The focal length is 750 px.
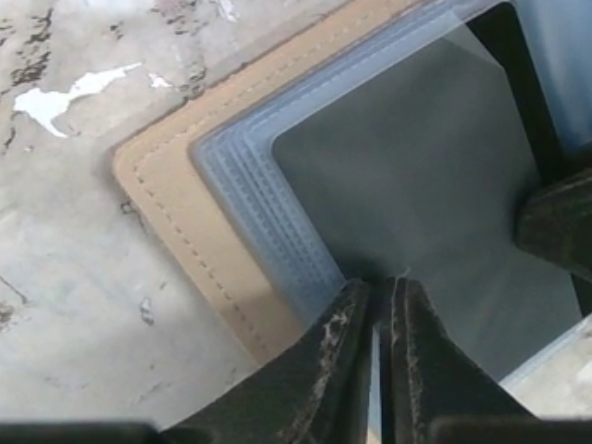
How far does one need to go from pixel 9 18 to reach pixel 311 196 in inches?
2.36

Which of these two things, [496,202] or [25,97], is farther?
[496,202]

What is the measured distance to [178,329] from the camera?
155 mm

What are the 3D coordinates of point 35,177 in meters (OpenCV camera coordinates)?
(-0.044, -0.008, 0.137)

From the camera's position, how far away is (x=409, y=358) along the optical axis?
0.10 metres

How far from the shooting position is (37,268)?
0.466 feet

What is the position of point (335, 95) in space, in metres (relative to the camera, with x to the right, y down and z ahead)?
(0.008, -0.024, 0.144)

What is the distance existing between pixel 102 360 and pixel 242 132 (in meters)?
0.05

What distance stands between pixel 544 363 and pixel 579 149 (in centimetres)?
6.4

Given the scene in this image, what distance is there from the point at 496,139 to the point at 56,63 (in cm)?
8.6

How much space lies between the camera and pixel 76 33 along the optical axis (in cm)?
13.1

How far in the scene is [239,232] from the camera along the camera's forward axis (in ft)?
0.49

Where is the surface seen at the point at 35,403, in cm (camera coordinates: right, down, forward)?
(-4.8, 3.4, 15.0)

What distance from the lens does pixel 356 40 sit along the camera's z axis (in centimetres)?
14.7

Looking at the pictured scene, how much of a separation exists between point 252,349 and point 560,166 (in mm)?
78

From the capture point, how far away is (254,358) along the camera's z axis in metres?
0.16

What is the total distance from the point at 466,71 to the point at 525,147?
23 mm

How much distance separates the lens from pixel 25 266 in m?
0.14

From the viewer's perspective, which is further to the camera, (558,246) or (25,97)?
(558,246)

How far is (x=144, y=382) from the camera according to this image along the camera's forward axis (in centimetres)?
15.6
